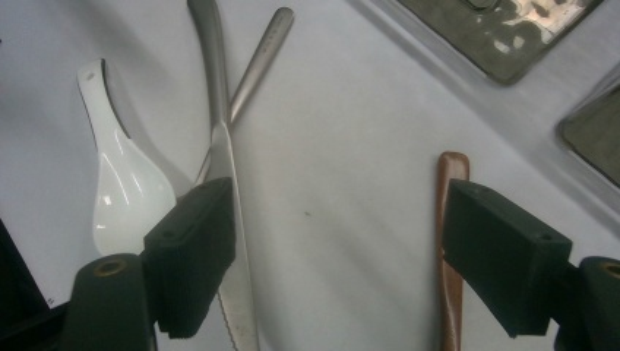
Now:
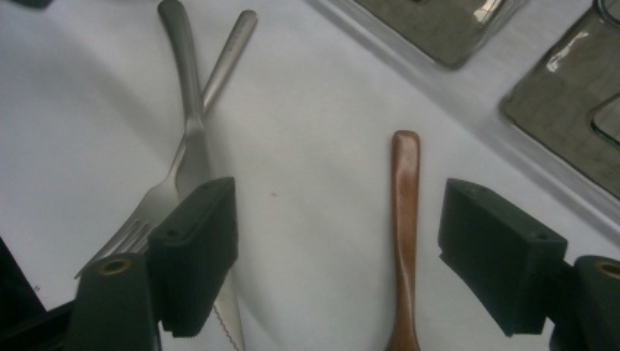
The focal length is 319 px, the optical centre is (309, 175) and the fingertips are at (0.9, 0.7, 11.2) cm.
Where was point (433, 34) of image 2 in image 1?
[486, 45]
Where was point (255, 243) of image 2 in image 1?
[283, 266]
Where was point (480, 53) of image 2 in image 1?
[536, 68]
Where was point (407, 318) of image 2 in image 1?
out of view
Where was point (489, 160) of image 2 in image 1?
[542, 188]
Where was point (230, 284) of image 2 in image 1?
[249, 305]
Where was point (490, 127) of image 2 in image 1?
[545, 153]
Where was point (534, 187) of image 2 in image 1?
[592, 222]
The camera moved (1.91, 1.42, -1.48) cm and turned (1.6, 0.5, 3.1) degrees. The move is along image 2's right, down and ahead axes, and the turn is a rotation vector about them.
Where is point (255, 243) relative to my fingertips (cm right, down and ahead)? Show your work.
Match in image 1: (283, 266)
Lens distortion: small
Without the rotation = (283, 266) rotated by (-1.6, -0.5, -3.1) degrees = (285, 277)
Shift in y = 277 − 243 = 34 px
Pixels from centre = 277 − 175 = 102 px
Depth = (focal length × move down − pixels from centre × move ahead) ÷ shift = (319 × 1.42 − 102 × (-1.48)) ÷ 34 = (452.98 − (-150.96)) ÷ 34 = 603.94 ÷ 34 = 17.8 cm
Right of the camera = (x − centre x) × depth ÷ focal length = (255 − 309) × 17.8 ÷ 319 = -3.0 cm
Down from the camera = (y − centre y) × depth ÷ focal length = (243 − 175) × 17.8 ÷ 319 = 3.8 cm
Offset = (right, down, depth) − fingertips = (-3.0, 3.8, 17.8) − (0.9, 0.7, 11.2) = (-3.9, 3.1, 6.6) cm
Between the fingers? no
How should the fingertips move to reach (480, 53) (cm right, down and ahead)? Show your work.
Match in image 1: (536, 68)
Lens distortion: small
Without the rotation = (536, 68) rotated by (-1.6, -0.5, -3.1) degrees = (524, 67)
Shift in x = 524 − 480 = 44 px
Pixels from centre = 524 − 309 = 215 px
Depth = (focal length × move right − pixels from centre × move ahead) ÷ shift = (319 × 1.91 − 215 × (-1.48)) ÷ 44 = (609.29 − (-318.2)) ÷ 44 = 927.49 ÷ 44 = 21.1 cm
Right of the camera ≈ 11.4 cm
Down from the camera ≈ -8.2 cm
Offset = (right, down, depth) − fingertips = (11.4, -8.2, 21.1) − (0.9, 0.7, 11.2) = (10.5, -8.9, 9.9) cm
Between the fingers? no
